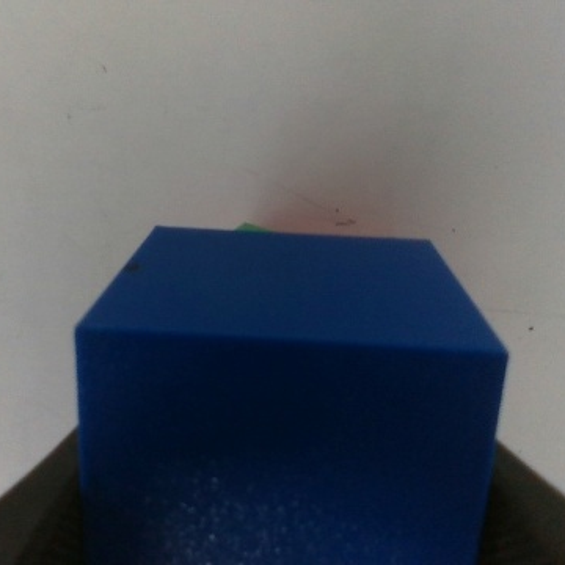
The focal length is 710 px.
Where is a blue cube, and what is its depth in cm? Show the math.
Location: (291, 377)
Opposite edges: (77, 396), (501, 396)
Apparent size = 501 − 77 = 424 px
Actual size ≈ 4.9 cm
Depth = focal length × actual size / apparent size = 710 × 4.9 / 424 = 8.2 cm
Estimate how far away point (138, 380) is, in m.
0.082
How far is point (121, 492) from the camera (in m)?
0.087
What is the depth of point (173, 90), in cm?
22.1
